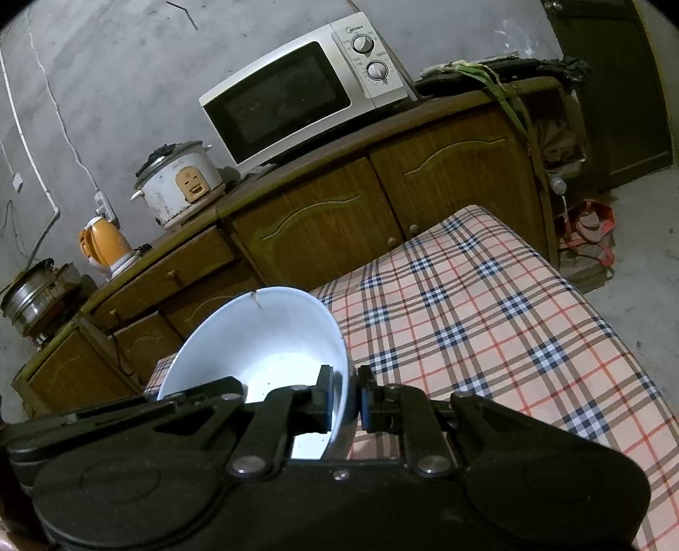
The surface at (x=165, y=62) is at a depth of 85.2 cm.
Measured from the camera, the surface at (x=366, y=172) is 66.2 cm away.
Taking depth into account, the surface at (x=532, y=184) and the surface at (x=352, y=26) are 57.4 cm apart.
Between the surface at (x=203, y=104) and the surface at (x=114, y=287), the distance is 64.6 cm.
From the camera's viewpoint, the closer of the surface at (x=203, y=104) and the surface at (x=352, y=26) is the surface at (x=352, y=26).
